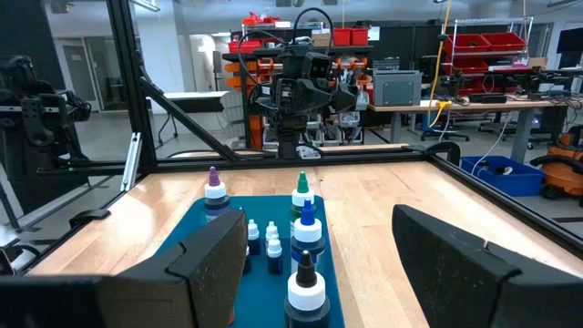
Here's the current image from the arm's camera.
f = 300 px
Prompt: Give the straight-line distance between the bottles at (305, 239) and the tool tip. Use cm. A rough figure will do.
Response: Around 18 centimeters to the bottles at (305, 239).

